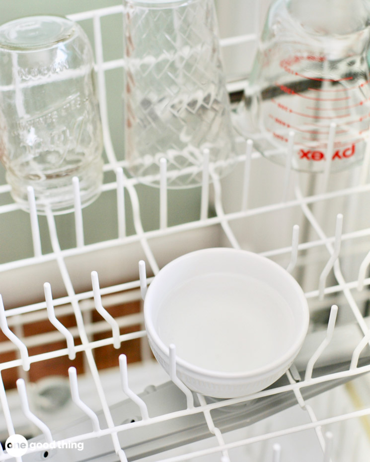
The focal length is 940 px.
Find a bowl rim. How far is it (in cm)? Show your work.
Location: (221, 373)
Endpoints: (143, 311), (306, 332)
Size in pixels = sqrt((306 - 143)^2 + (332 - 311)^2) = 164 px
True size: about 10.6 cm
Distance from the camera = focal length * true size / size in pixels = 940 * 10.6 / 164 = 60.8 cm
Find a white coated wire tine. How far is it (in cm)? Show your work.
Location: (333, 256)
Endpoints: (319, 298), (342, 215)
Size in pixels = sqrt((342 - 319)^2 + (298 - 215)^2) = 86 px
True size: about 6.3 cm
Distance from the camera = focal length * true size / size in pixels = 940 * 6.3 / 86 = 68.9 cm
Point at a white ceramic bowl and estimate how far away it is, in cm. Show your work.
Location: (226, 320)
Endpoints: (145, 301), (303, 338)
Size in pixels = sqrt((303 - 145)^2 + (338 - 301)^2) = 162 px
True size: about 11.5 cm
Distance from the camera = focal length * true size / size in pixels = 940 * 11.5 / 162 = 66.7 cm
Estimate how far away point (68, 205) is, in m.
0.72
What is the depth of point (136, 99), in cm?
71.9
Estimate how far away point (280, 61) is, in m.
0.72
